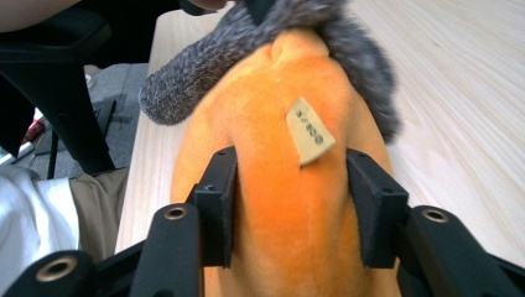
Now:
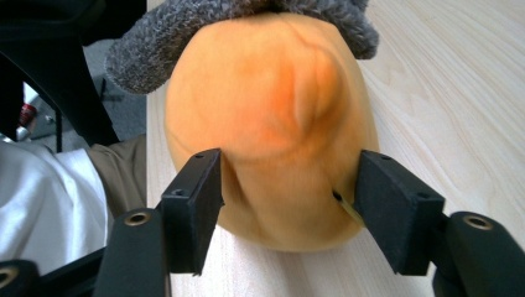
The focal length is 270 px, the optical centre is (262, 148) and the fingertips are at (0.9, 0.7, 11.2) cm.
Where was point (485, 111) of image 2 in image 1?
[514, 175]
